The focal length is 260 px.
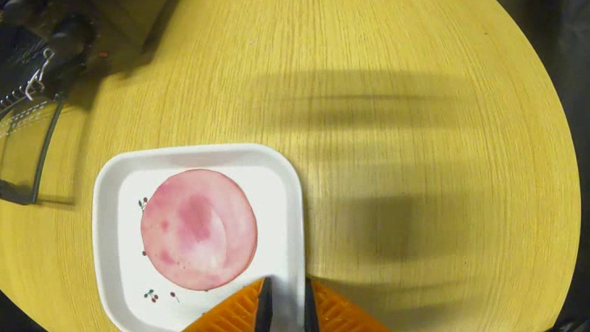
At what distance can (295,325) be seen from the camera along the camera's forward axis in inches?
4.87

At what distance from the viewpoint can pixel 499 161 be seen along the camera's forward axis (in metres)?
0.138

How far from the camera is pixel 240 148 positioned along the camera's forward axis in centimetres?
15.0

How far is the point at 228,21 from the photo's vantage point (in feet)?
0.664

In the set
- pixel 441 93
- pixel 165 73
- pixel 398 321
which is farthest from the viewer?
pixel 165 73

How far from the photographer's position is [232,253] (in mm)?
141

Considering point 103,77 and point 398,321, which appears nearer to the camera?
point 398,321

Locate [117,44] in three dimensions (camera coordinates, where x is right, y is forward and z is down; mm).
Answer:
(-160, 167, -129)

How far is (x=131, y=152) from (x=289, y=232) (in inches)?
5.08

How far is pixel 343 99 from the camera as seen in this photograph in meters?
0.162

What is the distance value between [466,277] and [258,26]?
268 mm

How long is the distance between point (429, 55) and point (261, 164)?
161 mm

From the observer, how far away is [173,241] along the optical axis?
14.7 cm

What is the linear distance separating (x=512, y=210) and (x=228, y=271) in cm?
19.3

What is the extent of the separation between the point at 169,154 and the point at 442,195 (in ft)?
0.575

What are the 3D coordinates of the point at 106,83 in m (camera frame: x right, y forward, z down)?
(-0.199, 0.206, -0.103)

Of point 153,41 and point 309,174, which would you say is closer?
point 309,174

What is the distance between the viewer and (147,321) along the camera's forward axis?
0.135 metres

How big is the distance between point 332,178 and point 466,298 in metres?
0.129

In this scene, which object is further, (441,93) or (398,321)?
(441,93)

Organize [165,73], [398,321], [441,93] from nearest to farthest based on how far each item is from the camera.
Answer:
[398,321]
[441,93]
[165,73]

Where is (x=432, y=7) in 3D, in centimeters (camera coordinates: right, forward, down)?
(13.9, 18.7, -18.8)

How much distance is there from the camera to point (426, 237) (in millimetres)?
134
